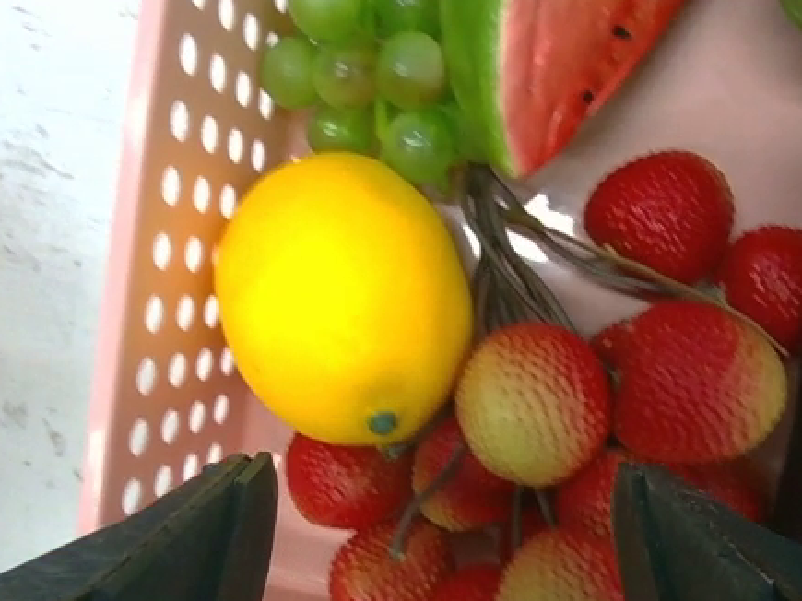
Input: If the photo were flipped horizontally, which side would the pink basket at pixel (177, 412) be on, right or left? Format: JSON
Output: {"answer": "right"}
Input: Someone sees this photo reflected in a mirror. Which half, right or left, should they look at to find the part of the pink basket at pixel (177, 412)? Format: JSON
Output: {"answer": "right"}
